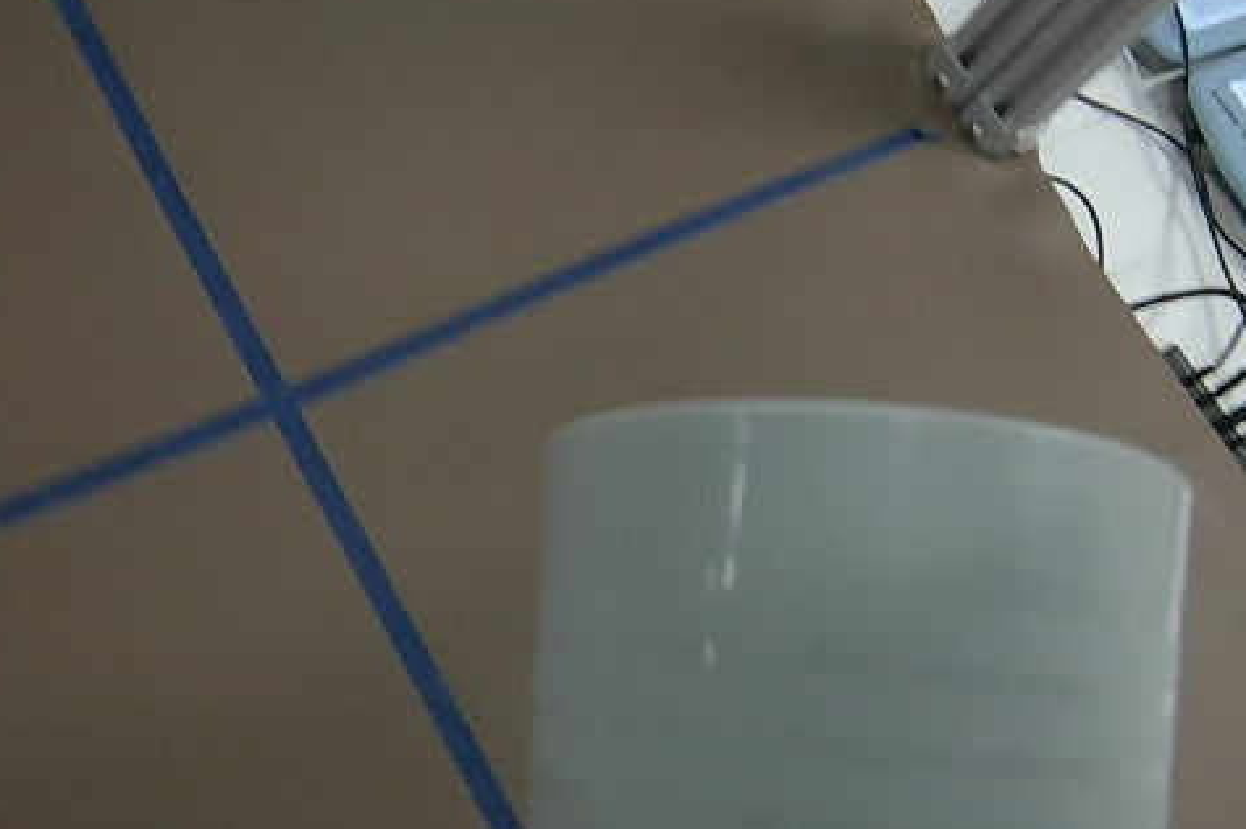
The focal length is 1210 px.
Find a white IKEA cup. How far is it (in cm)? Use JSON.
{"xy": [861, 641], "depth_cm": 9.2}
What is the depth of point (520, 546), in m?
0.465
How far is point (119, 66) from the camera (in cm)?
48.8
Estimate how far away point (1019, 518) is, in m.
0.094
